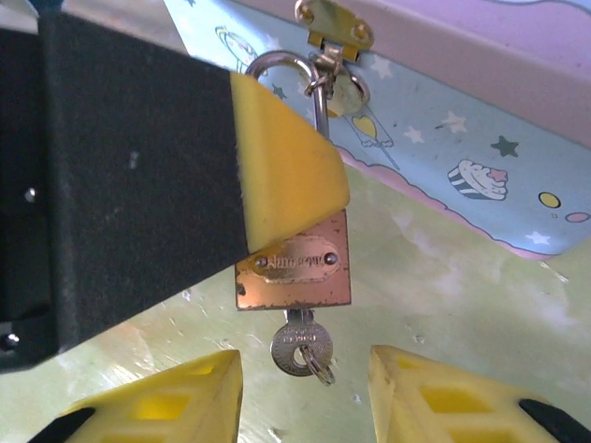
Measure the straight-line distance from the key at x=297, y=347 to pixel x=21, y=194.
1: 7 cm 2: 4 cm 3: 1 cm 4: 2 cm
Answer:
1
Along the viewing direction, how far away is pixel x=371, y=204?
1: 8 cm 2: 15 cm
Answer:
2
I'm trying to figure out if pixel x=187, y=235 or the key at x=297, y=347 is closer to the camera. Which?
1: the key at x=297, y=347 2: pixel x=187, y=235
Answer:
2
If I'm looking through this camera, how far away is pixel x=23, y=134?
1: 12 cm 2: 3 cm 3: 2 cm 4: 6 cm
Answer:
4
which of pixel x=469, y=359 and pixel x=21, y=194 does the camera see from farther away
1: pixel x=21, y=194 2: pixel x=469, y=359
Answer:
2
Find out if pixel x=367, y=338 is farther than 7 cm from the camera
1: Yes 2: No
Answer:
1
